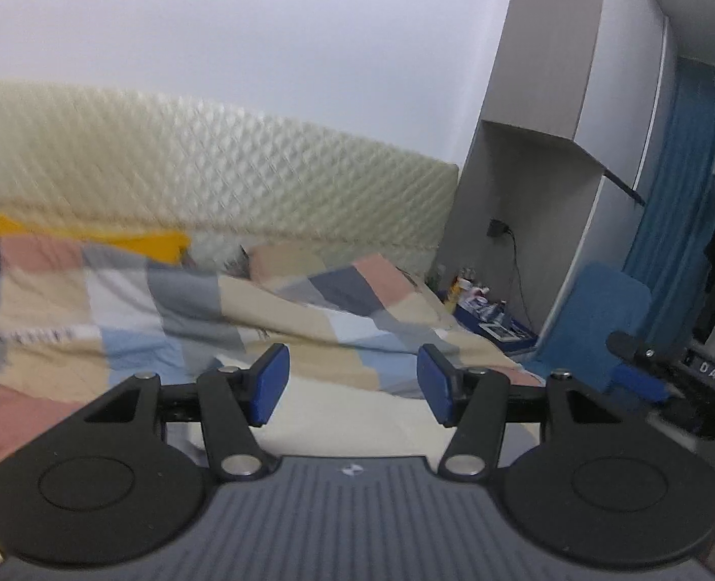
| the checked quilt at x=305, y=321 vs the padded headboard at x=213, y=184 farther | The padded headboard |
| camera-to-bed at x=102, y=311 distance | 0.73 m |
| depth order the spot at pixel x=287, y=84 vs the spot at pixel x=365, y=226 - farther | The spot at pixel x=365, y=226 |
